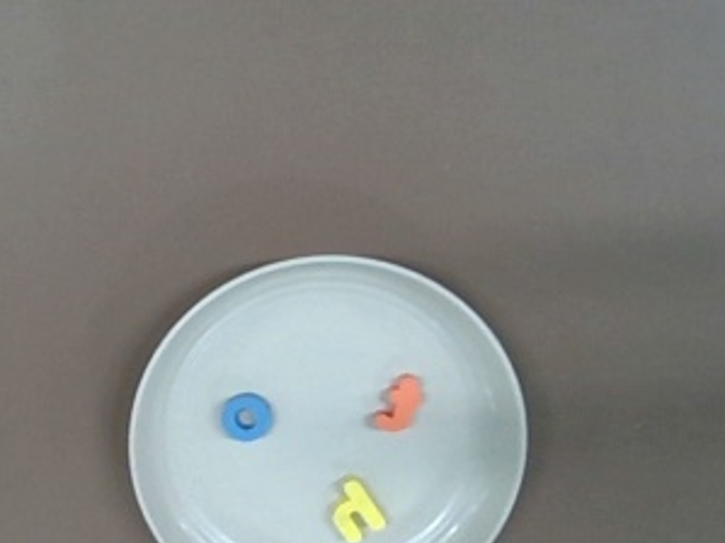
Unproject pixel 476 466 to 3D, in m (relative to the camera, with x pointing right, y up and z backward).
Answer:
(0.058, -0.101, -0.489)

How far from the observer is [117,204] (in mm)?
453

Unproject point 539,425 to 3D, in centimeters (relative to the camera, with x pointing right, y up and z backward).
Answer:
(9.0, -8.0, -49.9)

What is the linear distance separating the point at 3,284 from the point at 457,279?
0.227 m

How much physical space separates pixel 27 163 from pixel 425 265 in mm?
201

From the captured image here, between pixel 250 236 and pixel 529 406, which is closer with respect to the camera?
pixel 250 236

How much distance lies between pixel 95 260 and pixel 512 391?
0.215m

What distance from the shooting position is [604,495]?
1.674 ft

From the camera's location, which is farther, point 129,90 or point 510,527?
point 510,527

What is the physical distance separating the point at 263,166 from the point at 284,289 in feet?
0.200

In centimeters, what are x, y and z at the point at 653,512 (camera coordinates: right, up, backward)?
(15.3, -12.9, -51.5)

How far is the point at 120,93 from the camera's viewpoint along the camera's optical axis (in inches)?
17.45

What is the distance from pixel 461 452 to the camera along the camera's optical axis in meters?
0.490

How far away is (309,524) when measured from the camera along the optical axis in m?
0.494

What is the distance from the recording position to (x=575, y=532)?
51.3cm

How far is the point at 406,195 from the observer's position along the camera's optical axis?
1.538 ft

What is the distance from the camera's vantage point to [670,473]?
512 millimetres

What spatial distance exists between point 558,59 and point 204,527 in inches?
11.48

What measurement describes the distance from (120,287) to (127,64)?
10.8cm

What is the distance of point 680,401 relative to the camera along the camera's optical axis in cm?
50.5
